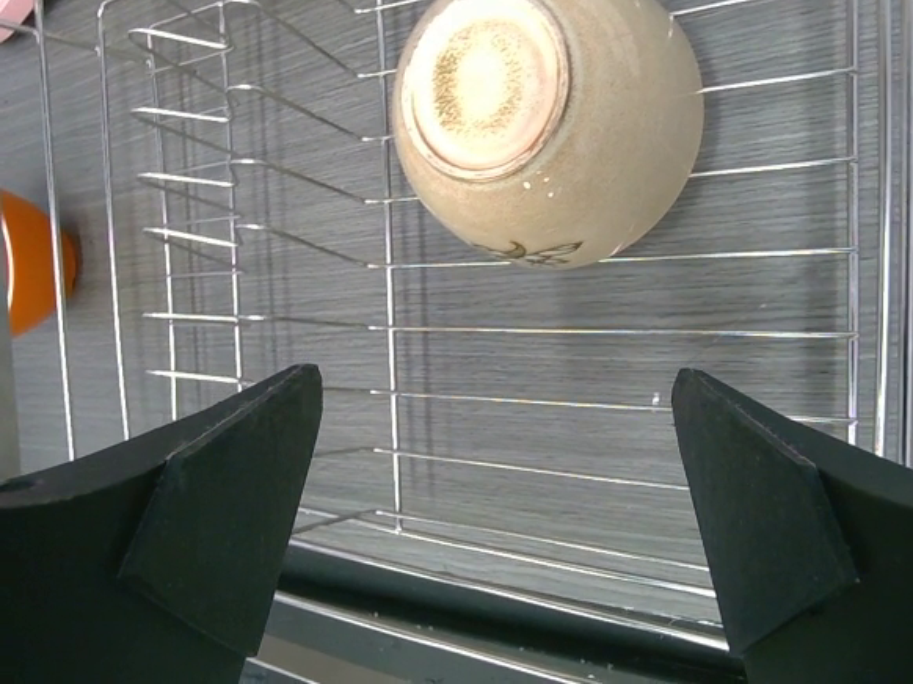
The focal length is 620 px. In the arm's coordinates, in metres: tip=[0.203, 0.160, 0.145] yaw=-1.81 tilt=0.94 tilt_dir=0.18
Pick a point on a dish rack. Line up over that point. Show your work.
Dish rack: pixel (496, 457)
Where the gripper would land: (645, 336)
Offset right in the picture ≈ -0.073 m
Offset up in the picture ≈ -0.064 m
Picture right, in the arm's axes = (cos(yaw), sin(yaw)) = (cos(-1.81), sin(-1.81)) = (-0.237, -0.972)
Picture up, in the arm's axes = (-sin(yaw), cos(yaw)) = (0.972, -0.237)
Move = offset right × picture right + offset up × picture up = -0.073 × (-0.237, -0.972) + (-0.064) × (0.972, -0.237) = (-0.045, 0.086) m
Goal = tip + move = (0.203, 0.160) + (-0.045, 0.086) = (0.158, 0.246) m
Length of the move = √((-0.045)² + 0.086²) = 0.097 m
Lined up to begin with (within 0.02 m)? 0.097 ≥ 0.02, so no
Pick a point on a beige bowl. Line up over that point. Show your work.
Beige bowl: pixel (549, 102)
Where the gripper would land: (645, 336)
Offset right in the picture ≈ -0.004 m
Offset up in the picture ≈ 0.076 m
Picture right, in the arm's axes = (cos(yaw), sin(yaw)) = (cos(-1.81), sin(-1.81)) = (-0.237, -0.972)
Picture up, in the arm's axes = (-sin(yaw), cos(yaw)) = (0.972, -0.237)
Move = offset right × picture right + offset up × picture up = -0.004 × (-0.237, -0.972) + 0.076 × (0.972, -0.237) = (0.075, -0.014) m
Goal = tip + move = (0.203, 0.160) + (0.075, -0.014) = (0.278, 0.146) m
Length of the move = √(0.075² + (-0.014)²) = 0.076 m
Lined up to begin with (within 0.02 m)? 0.076 ≥ 0.02, so no
